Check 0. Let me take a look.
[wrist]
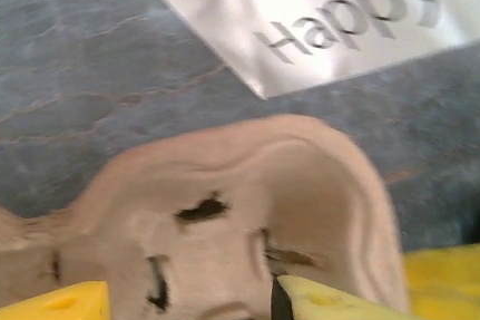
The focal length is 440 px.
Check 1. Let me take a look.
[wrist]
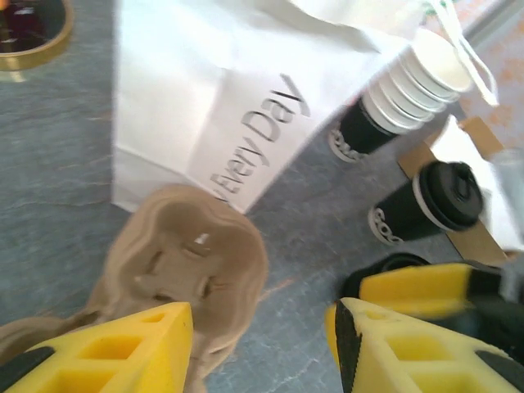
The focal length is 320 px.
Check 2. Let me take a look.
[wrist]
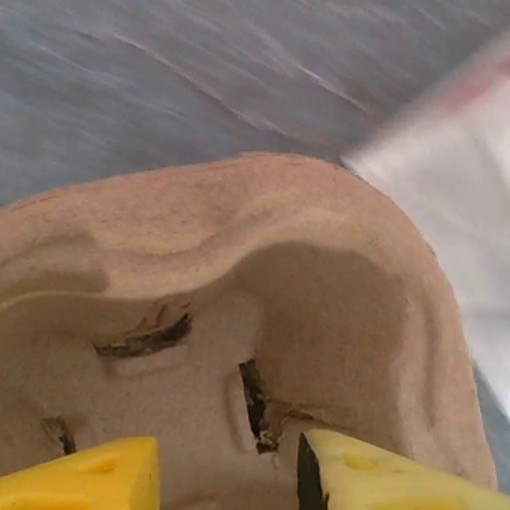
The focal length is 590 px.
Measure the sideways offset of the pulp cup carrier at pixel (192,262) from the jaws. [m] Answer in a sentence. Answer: Compared with the fingertips, the pulp cup carrier at pixel (192,262) sits off to the side by 0.005 m to the left.
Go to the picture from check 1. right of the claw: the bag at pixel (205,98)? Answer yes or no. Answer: no
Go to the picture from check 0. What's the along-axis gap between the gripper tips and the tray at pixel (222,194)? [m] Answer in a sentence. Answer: Measured along the approach axis, the fingertips are short of the tray at pixel (222,194) by 0.057 m.
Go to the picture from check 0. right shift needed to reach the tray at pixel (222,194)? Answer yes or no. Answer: yes
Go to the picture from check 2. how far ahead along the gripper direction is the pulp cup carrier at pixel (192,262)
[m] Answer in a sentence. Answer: The forward offset of the pulp cup carrier at pixel (192,262) from the gripper's fingertips along the tool axis is 0.018 m.
